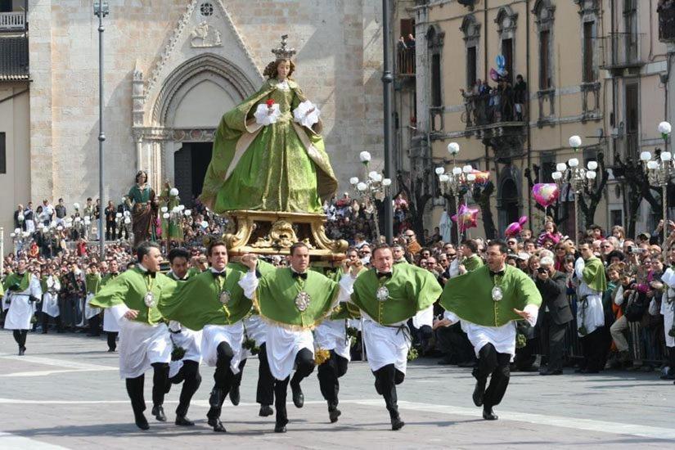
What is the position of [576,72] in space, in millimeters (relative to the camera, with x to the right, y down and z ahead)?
(5577, -3562, 42500)

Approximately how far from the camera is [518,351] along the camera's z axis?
79.8ft

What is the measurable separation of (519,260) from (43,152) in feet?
119

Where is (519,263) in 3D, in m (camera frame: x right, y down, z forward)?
(2.40, 0.50, 24.03)

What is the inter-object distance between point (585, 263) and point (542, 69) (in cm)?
2052

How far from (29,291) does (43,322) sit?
9204 mm

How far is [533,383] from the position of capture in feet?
72.5

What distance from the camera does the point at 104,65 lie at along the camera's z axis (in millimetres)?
57688

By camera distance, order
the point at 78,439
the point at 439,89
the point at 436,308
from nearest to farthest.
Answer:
the point at 78,439 → the point at 436,308 → the point at 439,89

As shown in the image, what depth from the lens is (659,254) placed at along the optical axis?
76.2ft

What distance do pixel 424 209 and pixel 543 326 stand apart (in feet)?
73.0

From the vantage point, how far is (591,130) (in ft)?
137

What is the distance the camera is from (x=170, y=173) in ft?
193

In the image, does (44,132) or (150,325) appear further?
(44,132)

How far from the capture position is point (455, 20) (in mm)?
48938

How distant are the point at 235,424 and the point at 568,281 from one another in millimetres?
8649

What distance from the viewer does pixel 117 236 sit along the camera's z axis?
2147 inches

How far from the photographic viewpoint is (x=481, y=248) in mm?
26594

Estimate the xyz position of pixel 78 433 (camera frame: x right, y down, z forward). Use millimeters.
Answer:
(-2331, 1871, 16359)

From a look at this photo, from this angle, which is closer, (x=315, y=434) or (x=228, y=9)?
(x=315, y=434)

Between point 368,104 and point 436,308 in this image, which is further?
point 368,104

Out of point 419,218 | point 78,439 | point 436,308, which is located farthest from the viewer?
point 419,218

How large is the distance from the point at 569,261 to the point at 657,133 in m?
14.6
